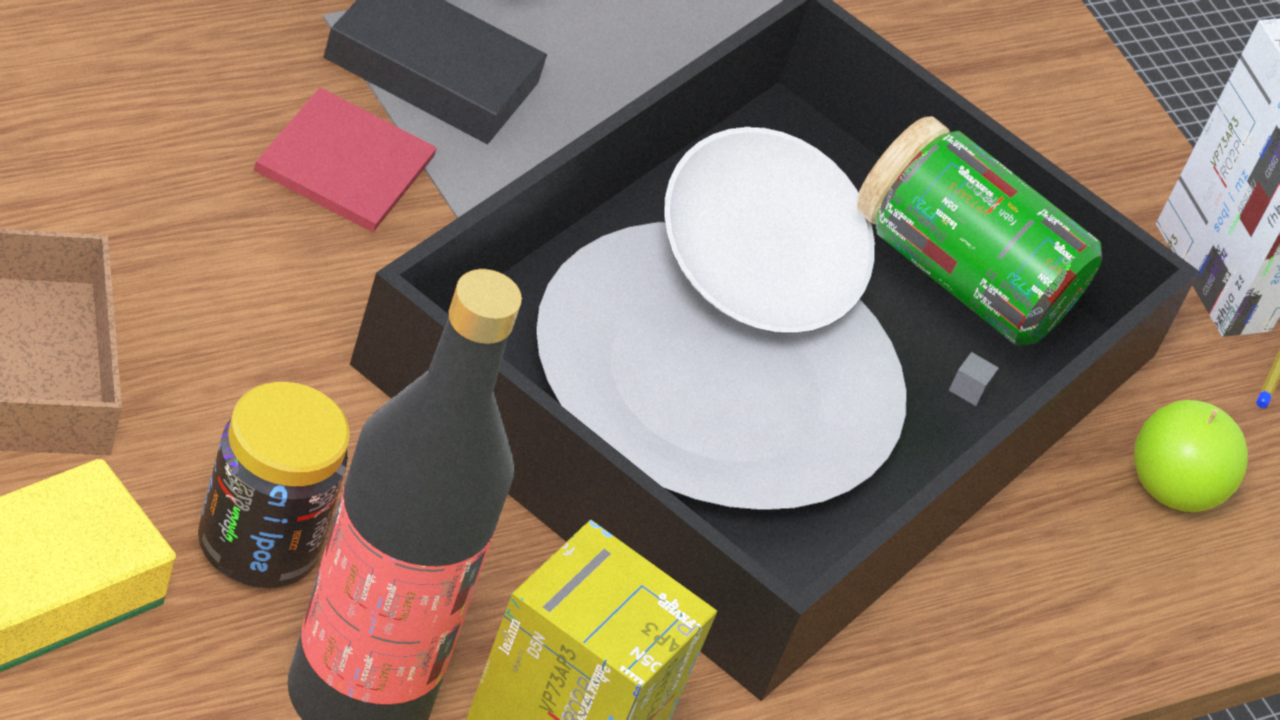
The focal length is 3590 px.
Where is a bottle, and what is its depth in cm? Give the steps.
Position in the image: (412, 527)
Opposite edges: (346, 479), (496, 525)
Size in the image = sqrt((496 - 346)**2 + (525 - 479)**2) = 157 px
True size ~ 7.4 cm
Distance from the camera = focal length * true size / size in the image = 3590 * 7.4 / 157 = 169.2 cm
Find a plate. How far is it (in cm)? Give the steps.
Position in the image: (715, 381)
Opposite edges: (540, 306), (894, 445)
Size in the image = sqrt((894 - 540)**2 + (445 - 306)**2) = 380 px
True size ~ 21.4 cm
Distance from the camera = focal length * true size / size in the image = 3590 * 21.4 / 380 = 202.2 cm
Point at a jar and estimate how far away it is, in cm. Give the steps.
Position in the image: (979, 231)
Opposite edges: (883, 154), (1073, 305)
Size in the image = sqrt((1073 - 883)**2 + (305 - 154)**2) = 243 px
True size ~ 14.0 cm
Distance from the camera = focal length * true size / size in the image = 3590 * 14.0 / 243 = 206.8 cm
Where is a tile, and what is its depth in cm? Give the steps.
Position in the image: (345, 159)
Opposite edges: (285, 127), (405, 190)
Size in the image = sqrt((405 - 285)**2 + (190 - 127)**2) = 136 px
True size ~ 8.0 cm
Distance from the camera = focal length * true size / size in the image = 3590 * 8.0 / 136 = 211.2 cm
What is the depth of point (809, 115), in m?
2.22
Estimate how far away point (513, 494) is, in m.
1.95
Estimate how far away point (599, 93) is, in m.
2.19
